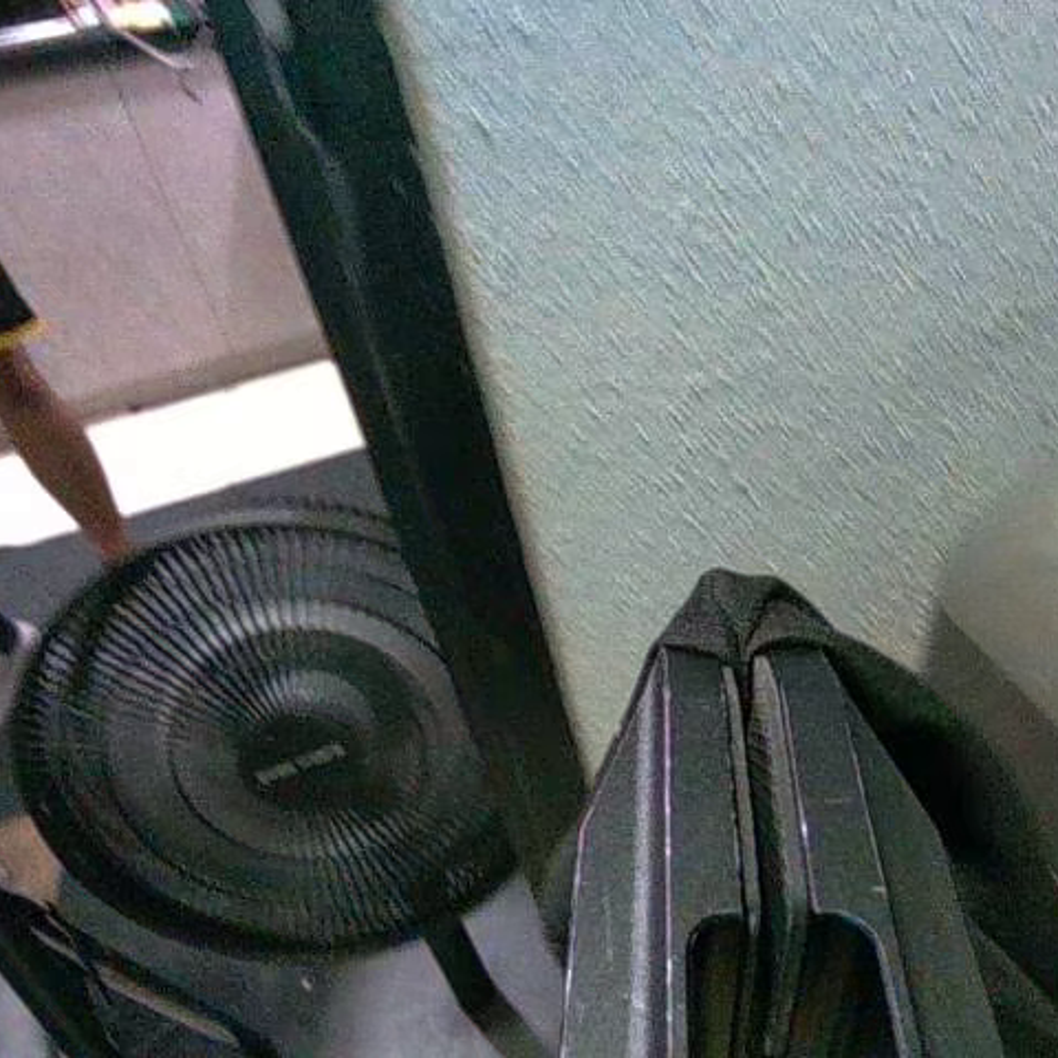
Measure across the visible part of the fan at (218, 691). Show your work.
Actual size ≈ 28.9 cm
Opposite edges: (161, 542), (317, 949)
Size in pixels = √((317 - 161)² + (949 - 542)²) = 436 px
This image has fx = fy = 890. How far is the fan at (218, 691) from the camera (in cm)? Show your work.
Distance from the camera = focal length × actual size / size in pixels = 890 × 28.9 / 436 = 59.0 cm
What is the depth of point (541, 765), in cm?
34.1
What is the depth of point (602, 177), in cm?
23.0
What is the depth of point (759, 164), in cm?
24.5
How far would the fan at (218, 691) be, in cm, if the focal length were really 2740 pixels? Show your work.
Distance from the camera = focal length × actual size / size in pixels = 2740 × 28.9 / 436 = 181.6 cm
